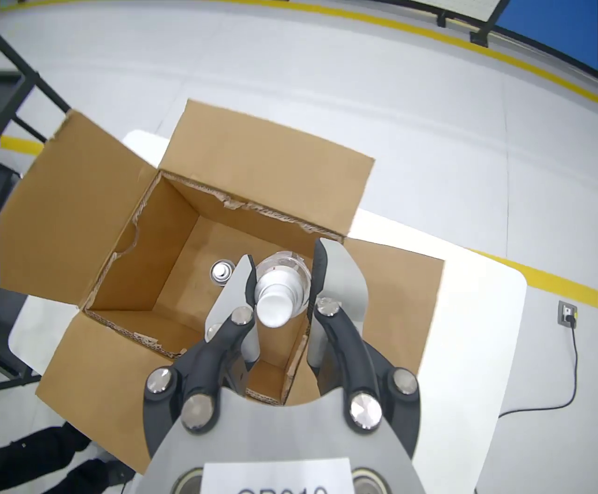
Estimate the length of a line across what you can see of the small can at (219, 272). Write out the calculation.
Physical size ≈ 3.9 cm
Opposite edges: (214, 282), (228, 260)
Size in the image = √((228 - 214)² + (282 - 260)²) = 26 px
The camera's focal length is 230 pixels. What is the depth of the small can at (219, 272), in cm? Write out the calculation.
Distance from the camera = focal length × physical size / size in the image = 230 × 3.9 / 26 = 34.5 cm
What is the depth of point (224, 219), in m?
0.442
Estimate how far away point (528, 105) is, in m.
1.293
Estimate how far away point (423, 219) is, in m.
1.114
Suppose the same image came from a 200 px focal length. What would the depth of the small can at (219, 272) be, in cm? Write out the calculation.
Distance from the camera = focal length × physical size / size in the image = 200 × 3.9 / 26 = 30.0 cm
